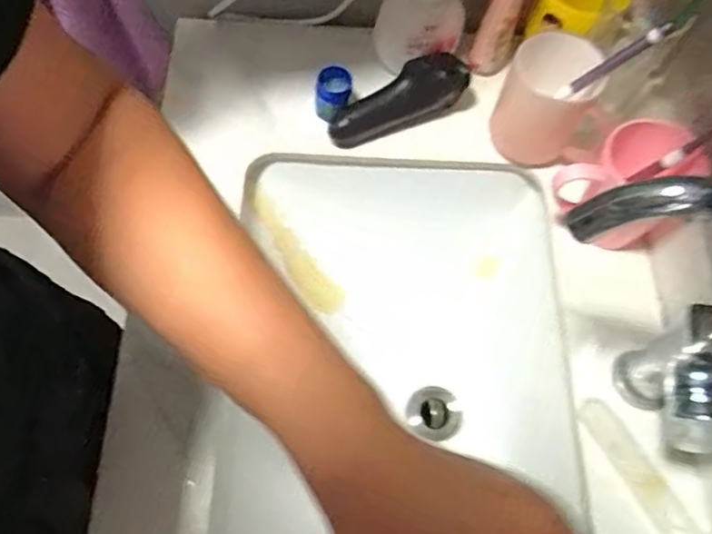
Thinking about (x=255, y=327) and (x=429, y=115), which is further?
(x=429, y=115)

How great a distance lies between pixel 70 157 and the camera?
31.1 cm

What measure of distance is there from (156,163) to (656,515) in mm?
471

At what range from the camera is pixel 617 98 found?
26.63 inches

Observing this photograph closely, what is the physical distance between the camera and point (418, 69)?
25.73 inches

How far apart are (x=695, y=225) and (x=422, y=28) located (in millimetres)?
308

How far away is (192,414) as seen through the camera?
0.55 meters

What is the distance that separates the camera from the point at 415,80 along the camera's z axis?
641mm

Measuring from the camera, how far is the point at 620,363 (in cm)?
58.3

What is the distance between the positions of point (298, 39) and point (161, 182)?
45.3 centimetres

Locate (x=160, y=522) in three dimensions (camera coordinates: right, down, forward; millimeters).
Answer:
(-156, 204, 503)

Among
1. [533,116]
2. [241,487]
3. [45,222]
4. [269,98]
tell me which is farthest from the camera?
[269,98]

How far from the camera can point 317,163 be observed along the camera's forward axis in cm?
66.5

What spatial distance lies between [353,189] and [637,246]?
0.901 feet

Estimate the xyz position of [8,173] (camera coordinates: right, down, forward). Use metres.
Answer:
(-0.180, -0.048, 0.321)

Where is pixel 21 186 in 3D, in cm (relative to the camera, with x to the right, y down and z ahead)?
(-17.6, -4.2, 32.8)

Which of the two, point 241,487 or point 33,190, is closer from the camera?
point 33,190

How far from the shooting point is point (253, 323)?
0.30 m

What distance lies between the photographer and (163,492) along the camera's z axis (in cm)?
51.6

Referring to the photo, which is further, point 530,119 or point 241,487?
point 530,119

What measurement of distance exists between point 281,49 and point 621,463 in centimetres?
54.0

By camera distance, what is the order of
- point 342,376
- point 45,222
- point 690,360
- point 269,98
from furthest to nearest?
point 269,98
point 690,360
point 45,222
point 342,376

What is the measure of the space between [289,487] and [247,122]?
0.37m
